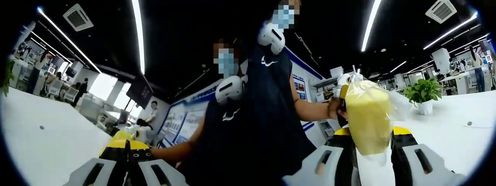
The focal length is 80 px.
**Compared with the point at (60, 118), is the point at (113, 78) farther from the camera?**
Yes.

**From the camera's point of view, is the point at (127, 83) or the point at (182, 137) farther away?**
The point at (127, 83).

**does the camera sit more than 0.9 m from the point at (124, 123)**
Yes.

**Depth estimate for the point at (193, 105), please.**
1.84 m.

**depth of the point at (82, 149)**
0.41 m.

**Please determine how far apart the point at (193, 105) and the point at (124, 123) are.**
2.08 m.

